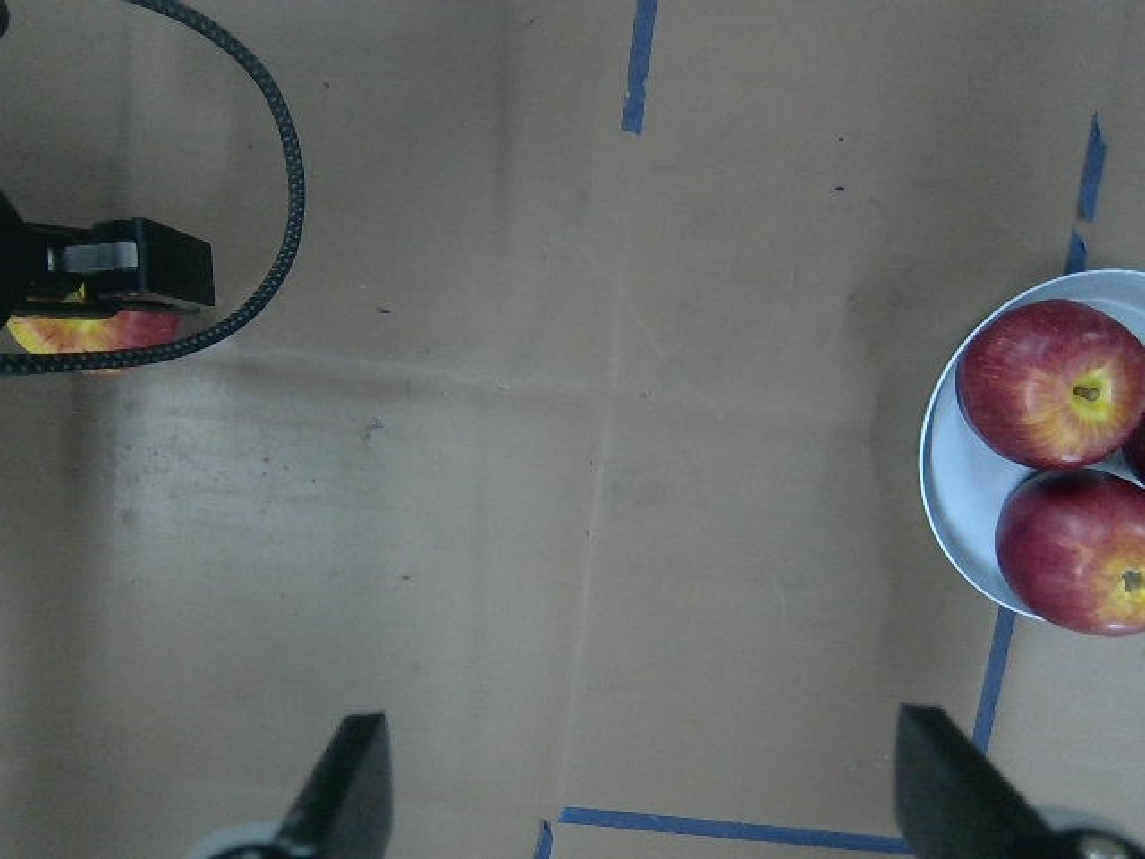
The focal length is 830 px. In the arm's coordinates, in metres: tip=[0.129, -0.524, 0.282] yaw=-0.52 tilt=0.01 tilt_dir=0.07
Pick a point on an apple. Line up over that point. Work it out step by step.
Apple: pixel (1051, 376)
Spot straight below the gripper: (597, 492)
Gap right in the image ≈ 0.200 m
Gap up in the image ≈ 0.061 m
Image right, in the arm's axes = (cos(yaw), sin(yaw)) = (cos(-0.52), sin(-0.52)) = (0.868, -0.497)
Image up, in the arm's axes = (-sin(yaw), cos(yaw)) = (0.497, 0.868)
Move = gap right × image right + gap up × image up = 0.200 × (0.868, -0.497) + 0.061 × (0.497, 0.868) = (0.204, -0.046) m
New position = tip + move = (0.129, -0.524) + (0.204, -0.046) = (0.333, -0.570) m
Length of the move = √(0.204² + (-0.046)²) = 0.209 m
Lined up already (within 0.02 m)? 0.209 ≥ 0.02, so no
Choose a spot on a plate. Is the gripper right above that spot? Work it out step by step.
Plate: pixel (968, 482)
Spot straight below the gripper: (597, 492)
Gap right in the image ≈ 0.198 m
Gap up in the image ≈ 0.003 m
Image right, in the arm's axes = (cos(yaw), sin(yaw)) = (cos(-0.52), sin(-0.52)) = (0.868, -0.497)
Image up, in the arm's axes = (-sin(yaw), cos(yaw)) = (0.497, 0.868)
Move = gap right × image right + gap up × image up = 0.198 × (0.868, -0.497) + 0.003 × (0.497, 0.868) = (0.173, -0.096) m
New position = tip + move = (0.129, -0.524) + (0.173, -0.096) = (0.302, -0.620) m
Length of the move = √(0.173² + (-0.096)²) = 0.198 m
Lined up (within 0.02 m)? 0.198 ≥ 0.02, so no
